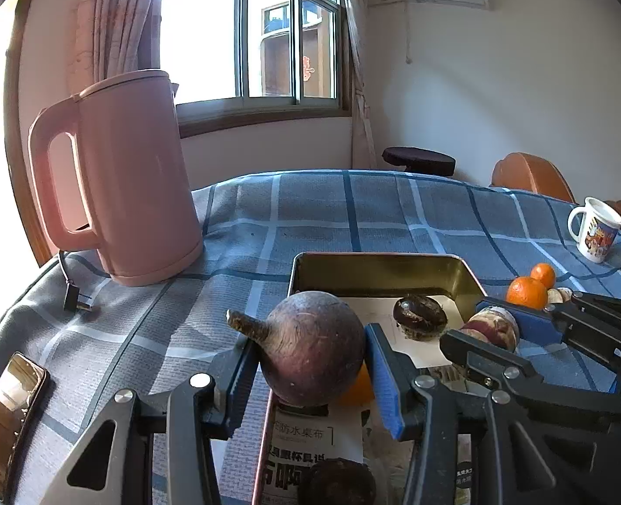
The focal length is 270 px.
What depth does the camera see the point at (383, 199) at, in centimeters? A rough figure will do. The depth is 37 centimeters.
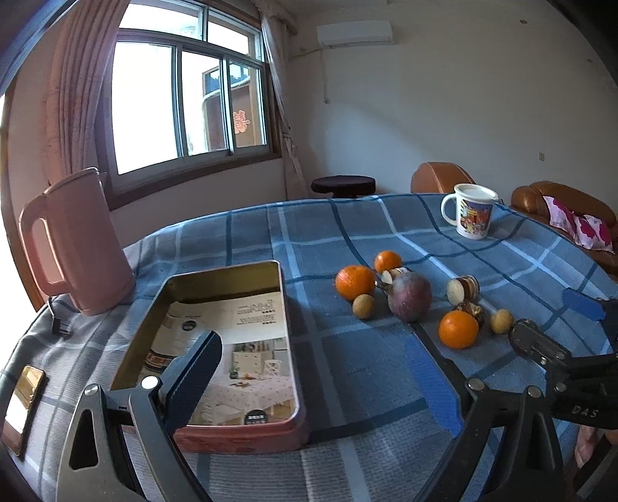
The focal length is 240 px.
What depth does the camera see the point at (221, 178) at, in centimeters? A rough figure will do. The depth is 156 centimeters.
